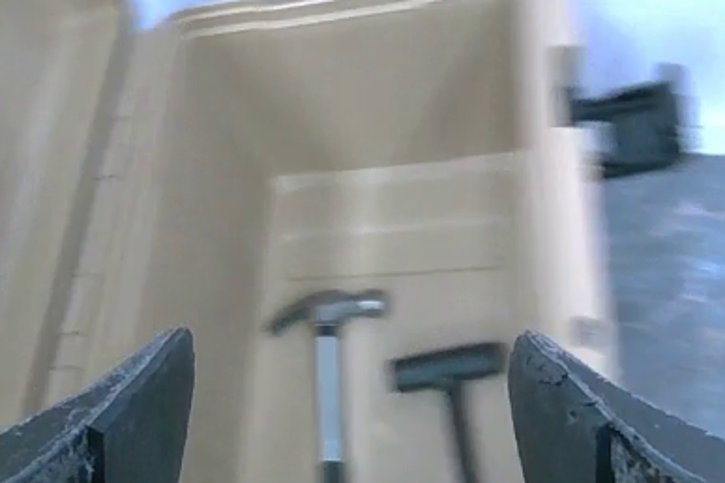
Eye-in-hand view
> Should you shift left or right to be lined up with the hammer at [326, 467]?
Left
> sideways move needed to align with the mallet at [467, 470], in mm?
68 mm right
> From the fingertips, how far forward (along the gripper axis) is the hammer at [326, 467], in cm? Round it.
Approx. 11 cm
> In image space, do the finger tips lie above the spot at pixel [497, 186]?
No
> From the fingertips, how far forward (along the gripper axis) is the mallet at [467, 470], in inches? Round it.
Approx. 4 in
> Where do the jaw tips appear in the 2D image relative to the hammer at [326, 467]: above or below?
Above
